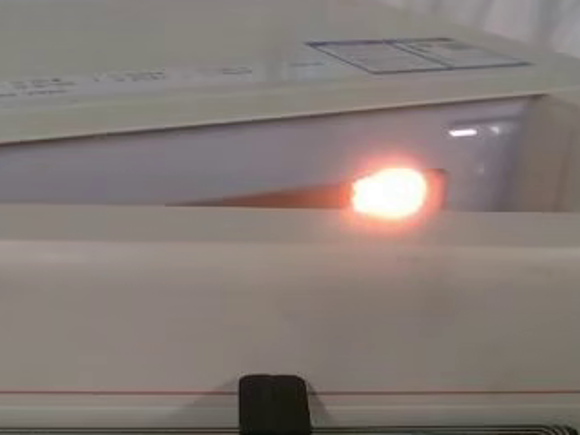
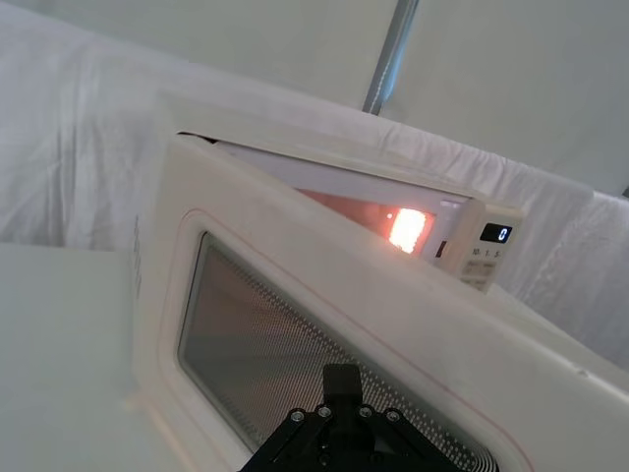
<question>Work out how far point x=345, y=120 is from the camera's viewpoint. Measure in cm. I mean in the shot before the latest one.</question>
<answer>26.0 centimetres</answer>
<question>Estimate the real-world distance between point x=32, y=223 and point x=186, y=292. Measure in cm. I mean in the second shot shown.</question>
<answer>46.0 centimetres</answer>
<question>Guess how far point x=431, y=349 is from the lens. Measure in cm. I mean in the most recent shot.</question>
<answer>17.5 centimetres</answer>
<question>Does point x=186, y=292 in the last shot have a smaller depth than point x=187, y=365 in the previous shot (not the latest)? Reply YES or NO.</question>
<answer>NO</answer>
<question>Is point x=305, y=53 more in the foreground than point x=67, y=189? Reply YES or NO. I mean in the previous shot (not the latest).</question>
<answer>NO</answer>
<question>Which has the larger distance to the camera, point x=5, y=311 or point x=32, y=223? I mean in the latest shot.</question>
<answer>Point x=32, y=223</answer>
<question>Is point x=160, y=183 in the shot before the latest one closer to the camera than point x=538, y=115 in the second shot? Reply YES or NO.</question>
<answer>YES</answer>
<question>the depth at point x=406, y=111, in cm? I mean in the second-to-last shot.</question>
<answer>27.4 centimetres</answer>
